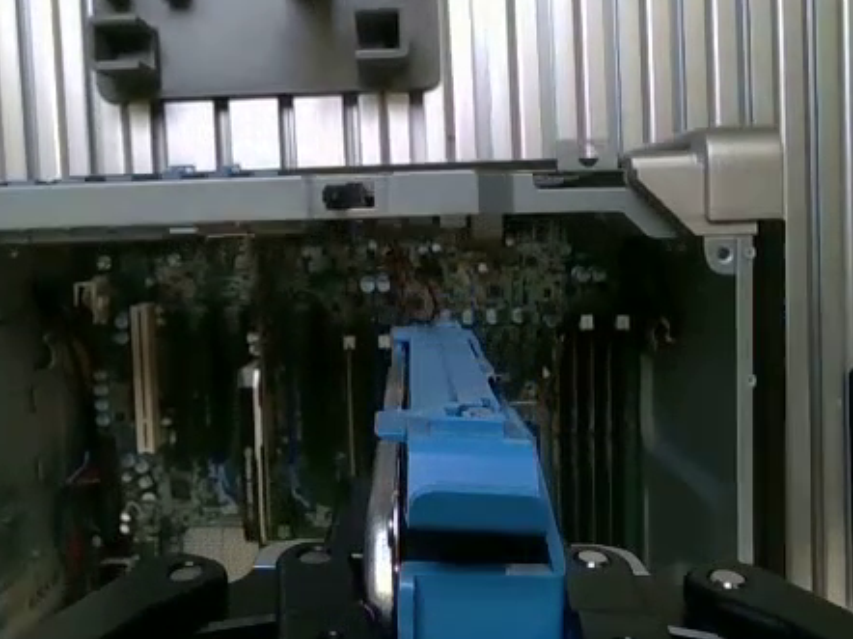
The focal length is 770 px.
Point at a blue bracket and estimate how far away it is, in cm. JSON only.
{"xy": [479, 624], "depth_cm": 9.8}
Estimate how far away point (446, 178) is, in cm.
29.2
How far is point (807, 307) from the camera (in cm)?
46.7
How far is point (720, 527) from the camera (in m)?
0.342
